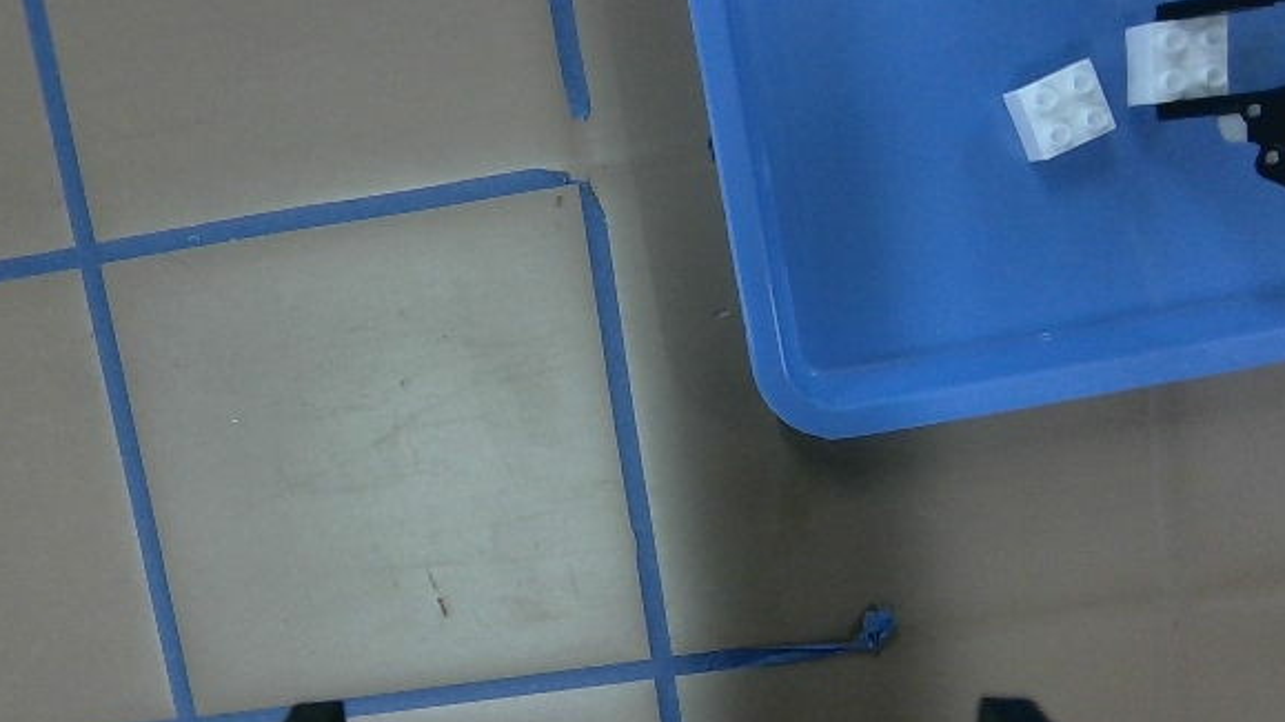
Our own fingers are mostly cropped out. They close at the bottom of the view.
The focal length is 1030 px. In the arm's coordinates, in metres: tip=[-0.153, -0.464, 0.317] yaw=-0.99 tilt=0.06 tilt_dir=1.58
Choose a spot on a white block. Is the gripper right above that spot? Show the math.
White block: pixel (1061, 114)
Going straight down, the gripper lands at: (655, 408)
Gap right in the picture: about 0.173 m
Gap up in the picture: about 0.127 m
Picture right, in the arm's axes = (cos(yaw), sin(yaw)) = (cos(-0.99), sin(-0.99)) = (0.549, -0.836)
Picture up, in the arm's axes = (-sin(yaw), cos(yaw)) = (0.836, 0.549)
Move = gap right * picture right + gap up * picture up = 0.173 * (0.549, -0.836) + 0.127 * (0.836, 0.549) = (0.201, -0.075) m
New position = tip + move = (-0.153, -0.464) + (0.201, -0.075) = (0.048, -0.539) m
Length of the move = sqrt(0.201^2 + (-0.075)^2) = 0.215 m
Lined up (within 0.02 m)? 0.215 >= 0.02, so no
